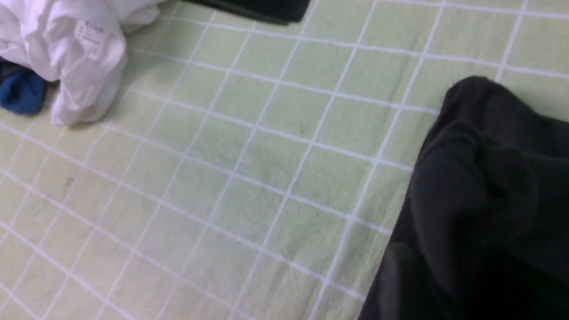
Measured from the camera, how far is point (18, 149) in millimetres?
427

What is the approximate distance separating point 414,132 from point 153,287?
20.7 cm

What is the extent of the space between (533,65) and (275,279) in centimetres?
20.0

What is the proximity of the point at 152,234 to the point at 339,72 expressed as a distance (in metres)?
0.18

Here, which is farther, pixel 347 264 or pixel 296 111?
pixel 296 111

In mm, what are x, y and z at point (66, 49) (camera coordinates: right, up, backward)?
(-187, 94, -356)

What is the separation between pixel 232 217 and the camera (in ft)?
0.93

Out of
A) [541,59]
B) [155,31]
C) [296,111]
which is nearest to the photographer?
[541,59]

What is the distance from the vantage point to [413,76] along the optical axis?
0.882 ft

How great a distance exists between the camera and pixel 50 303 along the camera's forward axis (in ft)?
1.07

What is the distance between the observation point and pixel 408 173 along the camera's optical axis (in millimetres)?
245

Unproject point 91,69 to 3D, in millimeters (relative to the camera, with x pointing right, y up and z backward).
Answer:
(-170, 79, -364)

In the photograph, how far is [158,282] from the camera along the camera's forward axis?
0.29 meters

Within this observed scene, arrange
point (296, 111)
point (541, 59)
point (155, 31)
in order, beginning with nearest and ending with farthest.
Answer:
point (541, 59) < point (296, 111) < point (155, 31)

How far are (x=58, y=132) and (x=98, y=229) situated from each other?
0.434 feet

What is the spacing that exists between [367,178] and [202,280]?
130 millimetres

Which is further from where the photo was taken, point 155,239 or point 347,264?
point 155,239

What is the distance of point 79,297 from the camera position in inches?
12.33

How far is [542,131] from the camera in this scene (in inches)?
8.56

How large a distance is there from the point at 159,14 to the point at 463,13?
0.886 ft

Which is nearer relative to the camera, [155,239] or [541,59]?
[541,59]

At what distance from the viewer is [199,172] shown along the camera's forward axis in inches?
12.30

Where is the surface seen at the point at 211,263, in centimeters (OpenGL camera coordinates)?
(-4.9, -7.0, -27.6)
